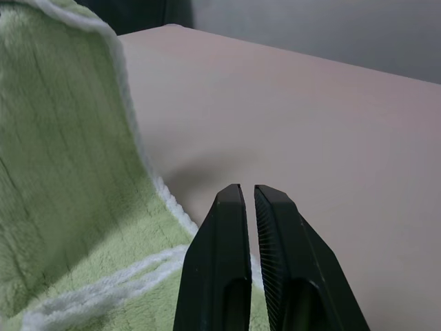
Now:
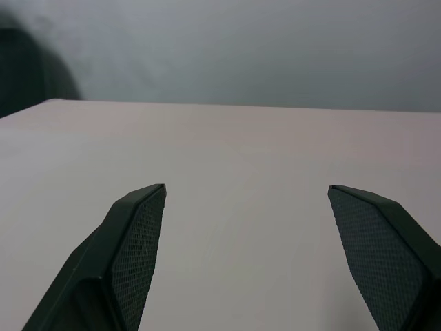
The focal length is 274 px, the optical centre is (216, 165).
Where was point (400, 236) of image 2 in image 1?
on the gripper
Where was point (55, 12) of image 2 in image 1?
out of view
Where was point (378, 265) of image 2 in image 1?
on the gripper
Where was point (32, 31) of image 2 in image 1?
out of view
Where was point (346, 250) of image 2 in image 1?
on the gripper
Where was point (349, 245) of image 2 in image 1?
on the gripper
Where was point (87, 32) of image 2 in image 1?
out of view
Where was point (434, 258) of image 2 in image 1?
on the gripper
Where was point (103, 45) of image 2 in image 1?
out of view
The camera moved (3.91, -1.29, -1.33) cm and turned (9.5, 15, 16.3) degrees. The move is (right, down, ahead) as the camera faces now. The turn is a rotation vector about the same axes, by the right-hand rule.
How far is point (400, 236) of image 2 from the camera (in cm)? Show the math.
In image 1: it moves with the camera, so can't triangulate
Depth by eye ≈ 6.6 cm
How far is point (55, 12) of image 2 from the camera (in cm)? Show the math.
In image 1: out of view, so can't triangulate
Depth by eye ≈ 79.7 cm
